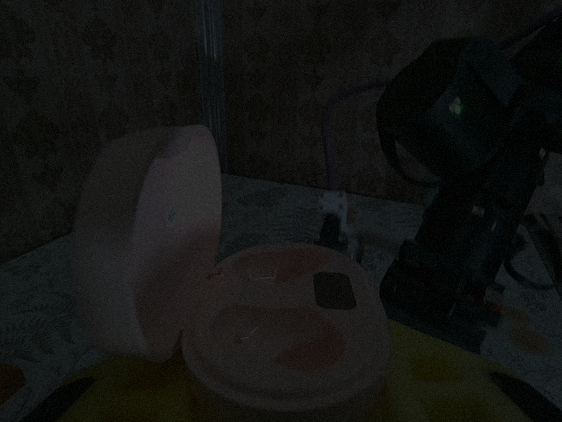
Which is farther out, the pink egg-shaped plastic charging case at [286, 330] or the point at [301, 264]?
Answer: The point at [301, 264].
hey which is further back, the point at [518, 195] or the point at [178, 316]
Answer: The point at [518, 195].
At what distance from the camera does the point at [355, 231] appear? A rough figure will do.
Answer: 9 inches.
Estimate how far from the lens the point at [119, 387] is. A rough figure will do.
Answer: 2 inches.
